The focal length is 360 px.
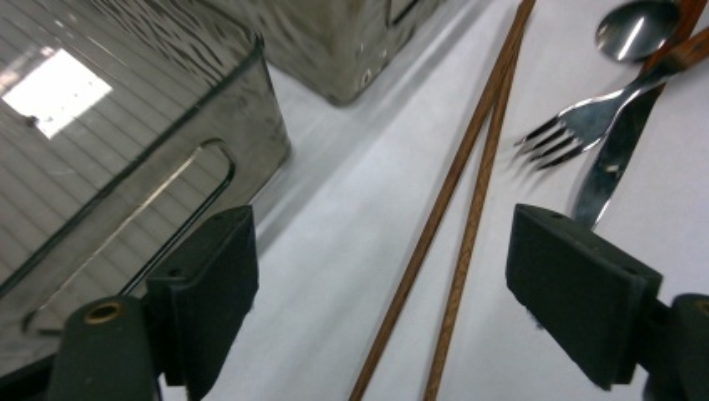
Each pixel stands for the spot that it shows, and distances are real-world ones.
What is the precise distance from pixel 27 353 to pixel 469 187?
0.185 m

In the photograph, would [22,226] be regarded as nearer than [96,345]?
No

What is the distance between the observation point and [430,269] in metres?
0.170

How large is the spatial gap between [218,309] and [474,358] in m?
0.124

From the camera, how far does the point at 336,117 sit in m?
0.200

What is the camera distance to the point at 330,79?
0.184m

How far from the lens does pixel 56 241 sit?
0.098m

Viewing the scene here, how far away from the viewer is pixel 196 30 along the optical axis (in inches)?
5.98

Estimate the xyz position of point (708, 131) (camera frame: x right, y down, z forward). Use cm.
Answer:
(19.2, -3.7, 19.4)

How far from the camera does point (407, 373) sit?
0.155 metres

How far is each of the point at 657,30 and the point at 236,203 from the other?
10.15 inches

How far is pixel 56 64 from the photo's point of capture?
8.43 inches

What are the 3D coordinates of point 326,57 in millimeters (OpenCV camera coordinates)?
(-12, -67, 169)

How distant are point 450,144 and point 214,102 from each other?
0.405 ft

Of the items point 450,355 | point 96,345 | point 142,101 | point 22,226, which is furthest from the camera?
point 142,101

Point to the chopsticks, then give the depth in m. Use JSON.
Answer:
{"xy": [442, 201], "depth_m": 0.177}

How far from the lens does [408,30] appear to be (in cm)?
20.6

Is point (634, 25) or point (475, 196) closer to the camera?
point (475, 196)
